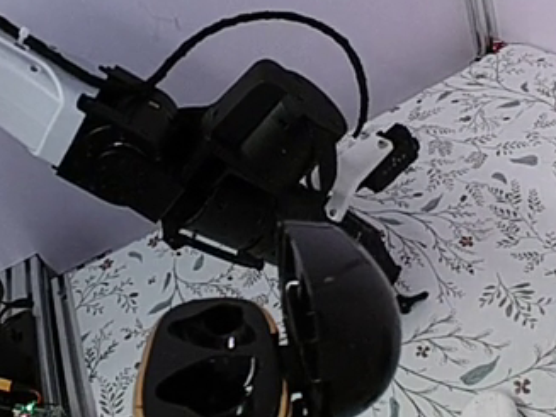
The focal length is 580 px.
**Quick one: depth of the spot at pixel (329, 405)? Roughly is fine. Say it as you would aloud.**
Nine centimetres.

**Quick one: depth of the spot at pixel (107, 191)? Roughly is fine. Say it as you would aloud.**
Thirty-five centimetres.

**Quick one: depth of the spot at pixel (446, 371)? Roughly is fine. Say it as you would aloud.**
Forty-two centimetres.

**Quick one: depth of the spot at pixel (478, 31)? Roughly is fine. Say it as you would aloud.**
Eighty-four centimetres.

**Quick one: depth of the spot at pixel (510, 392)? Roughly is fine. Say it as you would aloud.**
Thirty-nine centimetres.

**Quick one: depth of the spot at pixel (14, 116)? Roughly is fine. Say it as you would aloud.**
Thirty-three centimetres.

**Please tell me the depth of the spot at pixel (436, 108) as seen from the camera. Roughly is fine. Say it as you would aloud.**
Seventy-two centimetres.

